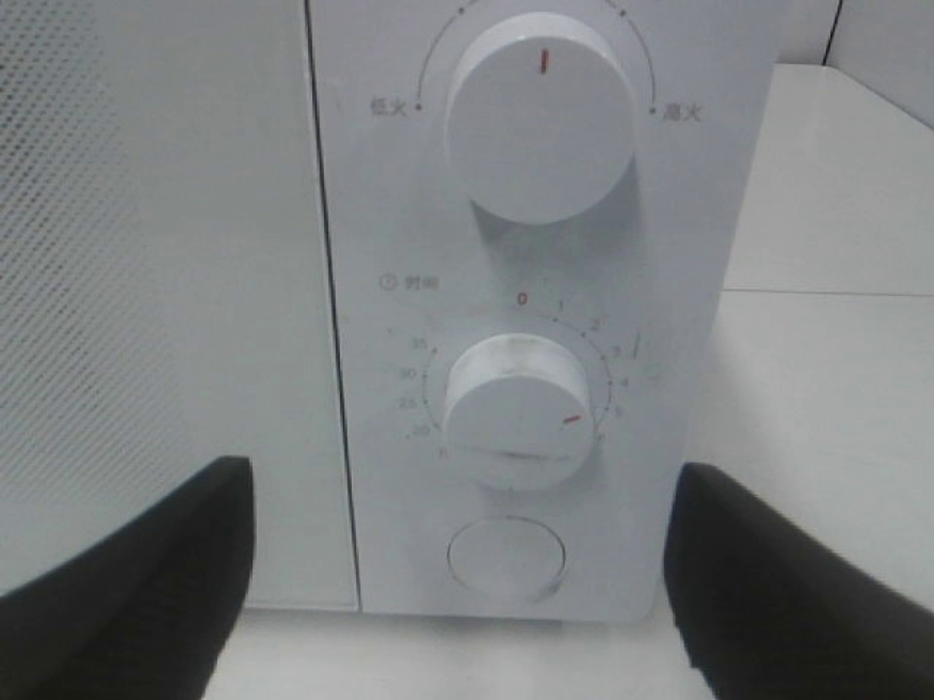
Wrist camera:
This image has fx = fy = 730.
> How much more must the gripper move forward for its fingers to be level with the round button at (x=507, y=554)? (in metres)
Roughly 0.079 m
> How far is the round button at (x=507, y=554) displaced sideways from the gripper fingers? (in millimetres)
13 mm to the right
